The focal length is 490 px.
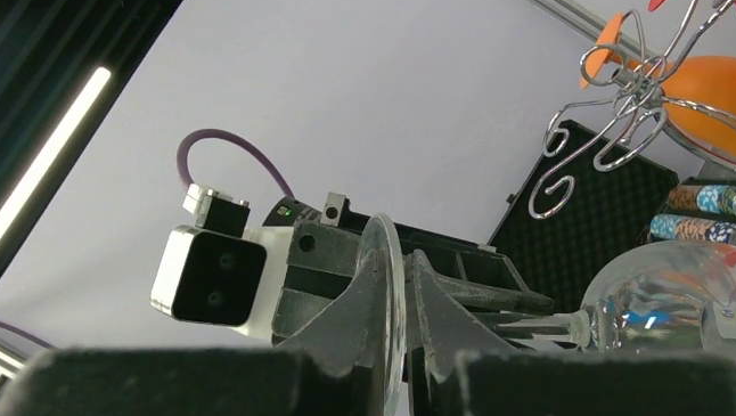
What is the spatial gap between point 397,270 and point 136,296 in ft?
2.823

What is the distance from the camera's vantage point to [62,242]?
872 mm

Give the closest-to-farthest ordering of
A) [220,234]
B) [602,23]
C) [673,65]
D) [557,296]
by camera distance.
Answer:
[220,234] → [673,65] → [557,296] → [602,23]

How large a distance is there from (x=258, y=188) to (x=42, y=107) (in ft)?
6.640

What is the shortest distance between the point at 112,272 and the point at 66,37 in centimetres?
184.1

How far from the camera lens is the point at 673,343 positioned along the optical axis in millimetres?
154

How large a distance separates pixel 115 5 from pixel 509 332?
2757 millimetres

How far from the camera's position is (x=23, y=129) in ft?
7.628

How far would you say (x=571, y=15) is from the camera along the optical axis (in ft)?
2.829

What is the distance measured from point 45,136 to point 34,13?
646 mm

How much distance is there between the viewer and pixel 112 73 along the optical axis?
264.5 centimetres

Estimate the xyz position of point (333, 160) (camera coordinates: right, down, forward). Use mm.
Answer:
(-59, -85, 877)

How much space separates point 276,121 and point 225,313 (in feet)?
2.215

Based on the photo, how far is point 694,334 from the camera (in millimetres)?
153

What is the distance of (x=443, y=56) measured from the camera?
0.880 metres

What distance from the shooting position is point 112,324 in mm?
870

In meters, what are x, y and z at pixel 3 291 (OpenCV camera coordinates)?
(-0.612, 0.140, 0.871)

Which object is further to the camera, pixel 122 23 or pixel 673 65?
pixel 122 23

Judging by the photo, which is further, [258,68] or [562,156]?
[258,68]

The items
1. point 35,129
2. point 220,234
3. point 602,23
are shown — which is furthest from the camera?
point 35,129

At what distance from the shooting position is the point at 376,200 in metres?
0.876

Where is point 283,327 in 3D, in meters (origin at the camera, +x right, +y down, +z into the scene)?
(-0.037, 0.053, 0.222)

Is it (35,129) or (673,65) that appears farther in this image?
(35,129)
